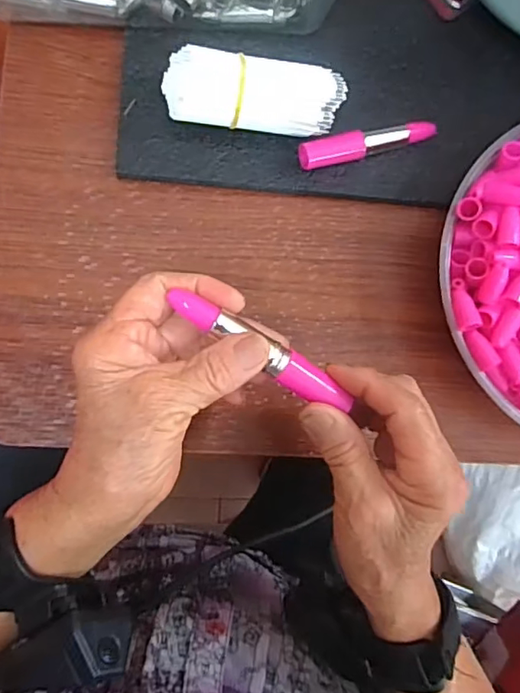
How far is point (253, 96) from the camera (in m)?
0.327
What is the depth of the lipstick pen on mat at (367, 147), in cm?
37.1
